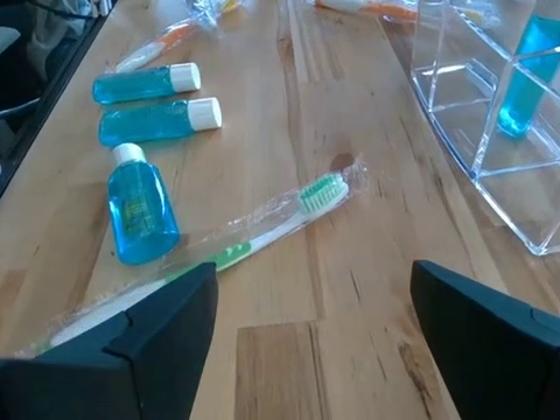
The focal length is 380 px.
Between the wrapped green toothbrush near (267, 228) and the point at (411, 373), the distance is 0.105 m.
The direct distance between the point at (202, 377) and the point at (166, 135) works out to 0.181 m.
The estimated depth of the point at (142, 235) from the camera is 0.210 m.
